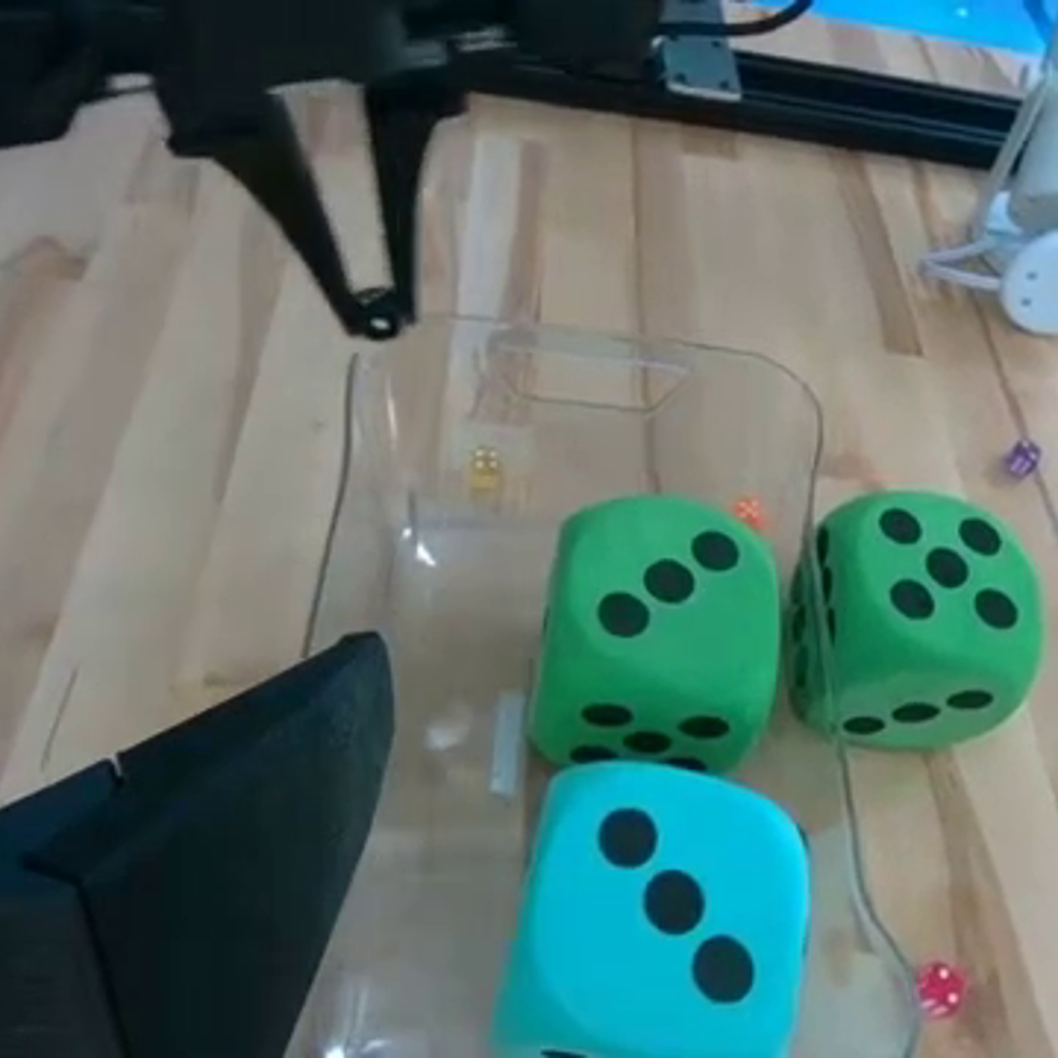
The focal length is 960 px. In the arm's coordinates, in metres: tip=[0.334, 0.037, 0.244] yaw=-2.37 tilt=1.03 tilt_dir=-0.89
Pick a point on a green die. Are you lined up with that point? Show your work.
Green die: at (659, 665)
Where the gripper would land if lowered straight down: (618, 1015)
Offset right in the image ~ 0.009 m
Offset up in the image ~ 0.101 m
Image right, in the arm's axes = (cos(yaw), sin(yaw)) = (cos(-2.37), sin(-2.37)) = (-0.717, -0.697)
Image up, in the arm's axes = (-sin(yaw), cos(yaw)) = (0.697, -0.717)
Move = offset right * image right + offset up * image up = 0.009 * (-0.717, -0.697) + 0.101 * (0.697, -0.717) = (0.064, -0.079) m
Goal = tip + move = (0.334, 0.037) + (0.064, -0.079) = (0.398, -0.042) m
Distance to move = sqrt(0.064**2 + (-0.079)**2) = 0.102 m
Lined up (within 0.02 m)? 0.102 >= 0.02, so no
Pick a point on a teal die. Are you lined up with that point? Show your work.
Teal die: at (665, 915)
Where the gripper would land if lowered straight down: (618, 1015)
Offset right in the image ~ 0.012 m
Offset up in the image ~ 0.025 m
Image right, in the arm's axes = (cos(yaw), sin(yaw)) = (cos(-2.37), sin(-2.37)) = (-0.717, -0.697)
Image up, in the arm's axes = (-sin(yaw), cos(yaw)) = (0.697, -0.717)
Move = offset right * image right + offset up * image up = 0.012 * (-0.717, -0.697) + 0.025 * (0.697, -0.717) = (0.009, -0.026) m
Goal = tip + move = (0.334, 0.037) + (0.009, -0.026) = (0.343, 0.011) m
Distance to move = sqrt(0.009**2 + (-0.026)**2) = 0.028 m
Lined up (within 0.02 m)? 0.028 >= 0.02, so no
